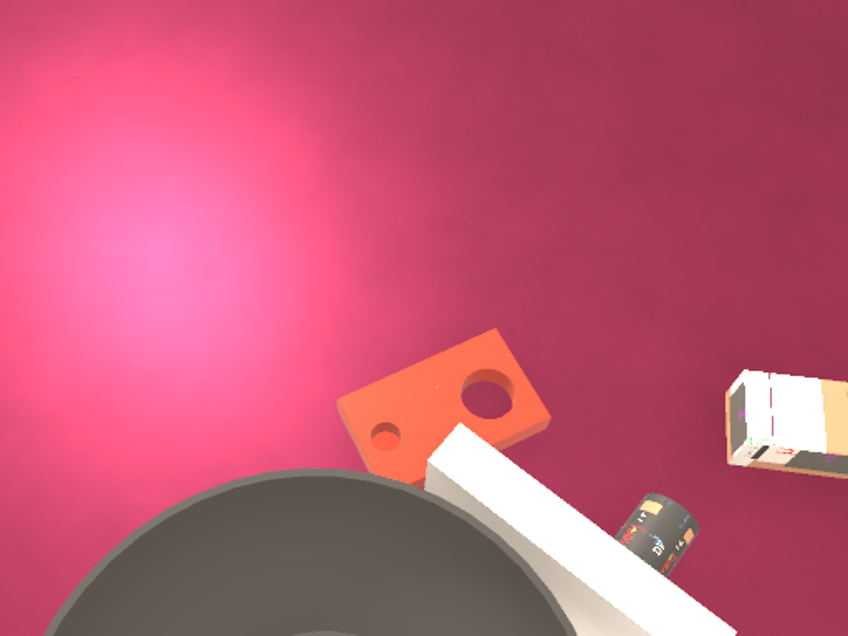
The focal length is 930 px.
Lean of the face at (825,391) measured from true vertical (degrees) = 90°
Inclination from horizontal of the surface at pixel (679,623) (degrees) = 0°
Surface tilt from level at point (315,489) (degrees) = 83°
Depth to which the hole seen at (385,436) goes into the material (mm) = 15mm
